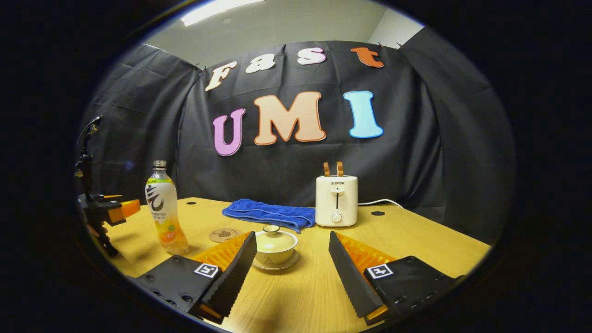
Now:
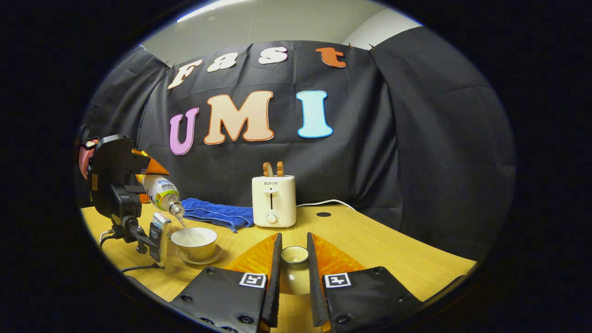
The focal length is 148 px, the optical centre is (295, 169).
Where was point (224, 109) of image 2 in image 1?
[273, 110]
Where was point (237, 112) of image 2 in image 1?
[287, 112]
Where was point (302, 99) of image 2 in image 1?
[350, 100]
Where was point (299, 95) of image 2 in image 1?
[346, 95]
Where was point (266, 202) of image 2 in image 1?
[332, 201]
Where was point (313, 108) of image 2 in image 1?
[362, 108]
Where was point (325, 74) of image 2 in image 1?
[367, 74]
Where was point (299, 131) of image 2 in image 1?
[351, 131]
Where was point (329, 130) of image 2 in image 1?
[379, 130]
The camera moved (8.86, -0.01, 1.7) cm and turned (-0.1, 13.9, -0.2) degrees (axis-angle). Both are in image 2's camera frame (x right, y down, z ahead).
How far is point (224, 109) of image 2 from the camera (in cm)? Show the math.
Same point in image 1: (273, 110)
Lens distortion: too large to triangulate
Depth ≈ 68.9 cm
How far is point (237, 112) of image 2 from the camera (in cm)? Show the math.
Same point in image 1: (287, 112)
Lens distortion: too large to triangulate
Depth ≈ 69.7 cm
